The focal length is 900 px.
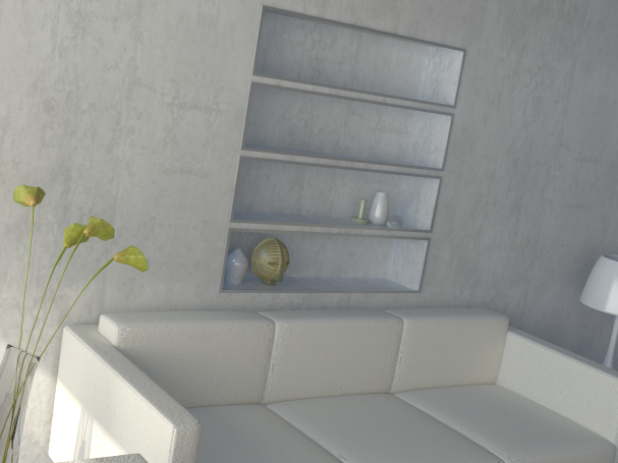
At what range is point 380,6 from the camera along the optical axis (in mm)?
3243

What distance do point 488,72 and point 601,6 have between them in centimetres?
70

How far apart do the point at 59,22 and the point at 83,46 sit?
0.32 feet

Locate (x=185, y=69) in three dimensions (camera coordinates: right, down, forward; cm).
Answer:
(-39, -52, 288)

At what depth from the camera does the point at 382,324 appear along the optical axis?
3.28 metres

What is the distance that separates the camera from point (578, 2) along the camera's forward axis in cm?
380

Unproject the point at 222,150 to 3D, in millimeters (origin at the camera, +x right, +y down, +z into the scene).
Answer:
(-289, -272, 3021)

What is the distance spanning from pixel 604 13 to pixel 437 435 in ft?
6.72

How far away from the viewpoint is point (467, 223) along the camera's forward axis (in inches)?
147

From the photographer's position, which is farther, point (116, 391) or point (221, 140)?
point (221, 140)

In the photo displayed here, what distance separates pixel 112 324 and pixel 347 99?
1176 mm

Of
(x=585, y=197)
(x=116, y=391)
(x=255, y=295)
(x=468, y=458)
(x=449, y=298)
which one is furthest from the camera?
(x=585, y=197)

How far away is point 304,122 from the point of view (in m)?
3.43

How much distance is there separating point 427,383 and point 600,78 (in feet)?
5.24

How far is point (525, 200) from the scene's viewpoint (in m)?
3.90

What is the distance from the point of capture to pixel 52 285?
280cm

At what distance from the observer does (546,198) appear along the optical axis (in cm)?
397

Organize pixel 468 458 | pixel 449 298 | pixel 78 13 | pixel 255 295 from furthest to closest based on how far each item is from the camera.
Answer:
pixel 449 298
pixel 255 295
pixel 468 458
pixel 78 13

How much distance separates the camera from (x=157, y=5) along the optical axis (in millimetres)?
2781

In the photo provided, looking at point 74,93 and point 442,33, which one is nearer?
point 74,93

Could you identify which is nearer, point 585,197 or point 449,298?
point 449,298

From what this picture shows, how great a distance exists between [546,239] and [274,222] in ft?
4.77

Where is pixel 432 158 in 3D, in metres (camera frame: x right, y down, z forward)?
(0.50, -0.30, 3.63)
